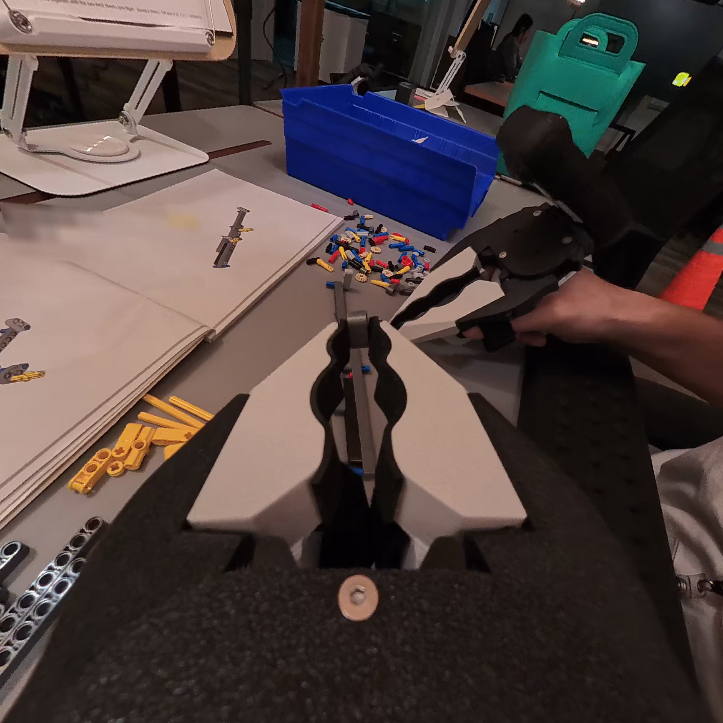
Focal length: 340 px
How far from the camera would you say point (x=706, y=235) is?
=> Its depth is about 3645 mm.
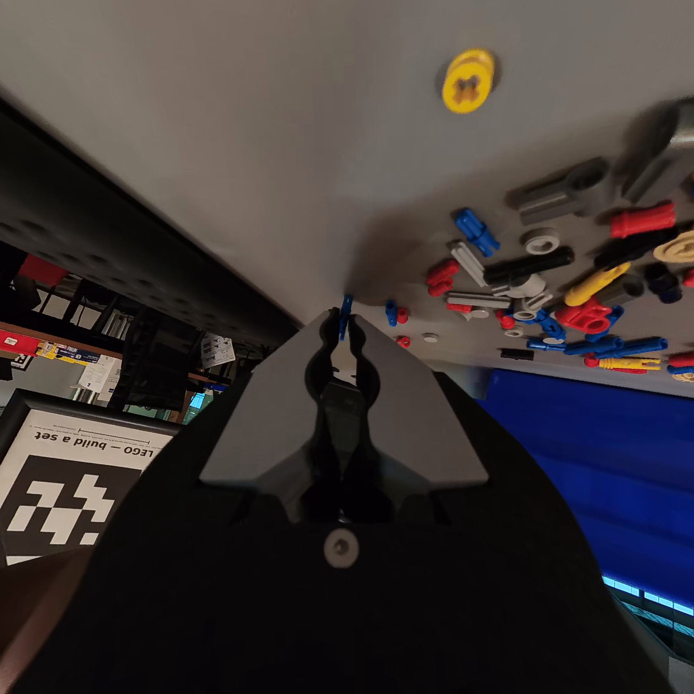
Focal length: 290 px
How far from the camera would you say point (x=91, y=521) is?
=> Its depth is about 482 mm.
